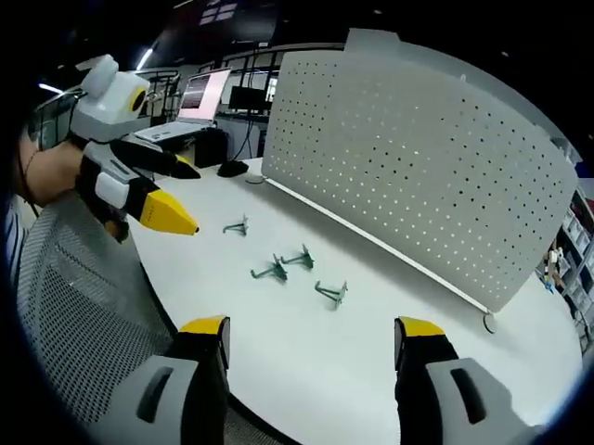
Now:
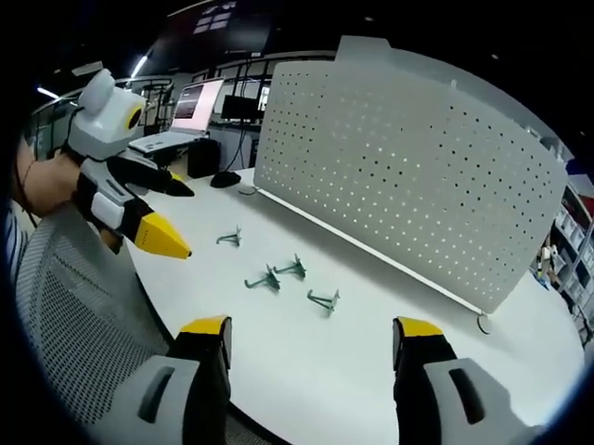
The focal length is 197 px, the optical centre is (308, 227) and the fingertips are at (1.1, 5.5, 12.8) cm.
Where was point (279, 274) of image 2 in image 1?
[286, 265]
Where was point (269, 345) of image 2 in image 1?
[275, 337]
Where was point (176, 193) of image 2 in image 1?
[182, 176]
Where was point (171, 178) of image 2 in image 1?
[176, 160]
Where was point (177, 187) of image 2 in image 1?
[183, 169]
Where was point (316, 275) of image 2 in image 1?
[324, 266]
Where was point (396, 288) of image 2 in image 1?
[404, 283]
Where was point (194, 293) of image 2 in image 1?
[199, 283]
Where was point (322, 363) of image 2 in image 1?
[328, 357]
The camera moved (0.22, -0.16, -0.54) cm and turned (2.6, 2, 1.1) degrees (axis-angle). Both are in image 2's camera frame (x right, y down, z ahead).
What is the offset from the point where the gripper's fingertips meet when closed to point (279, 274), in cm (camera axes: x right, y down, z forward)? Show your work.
In image 1: (286, 265)
Lens distortion: small
With the camera's turn undone = (286, 265) rotated by (-2.6, -2, -1.1) degrees = (280, 275)
Disparity in x = 280 - 279 = 1 px, too small to triangulate
Depth ~ 29.7 cm
Right of the camera ~ -4.5 cm
Down from the camera ~ 7.4 cm
Offset = (right, down, depth) - fingertips = (-4.5, 7.4, 29.7) - (1.1, 5.5, 12.8) = (-5.6, 1.9, 16.9) cm
If I closed now, would that point be between the fingertips? no
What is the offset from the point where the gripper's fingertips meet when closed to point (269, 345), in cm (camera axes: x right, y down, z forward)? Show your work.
In image 1: (275, 337)
Lens distortion: too large to triangulate
Depth ~ 19.3 cm
Right of the camera ~ -4.4 cm
Down from the camera ~ 13.6 cm
Offset = (right, down, depth) - fingertips = (-4.4, 13.6, 19.3) - (1.1, 5.5, 12.8) = (-5.5, 8.1, 6.5) cm
If I closed now, would that point be between the fingertips? no
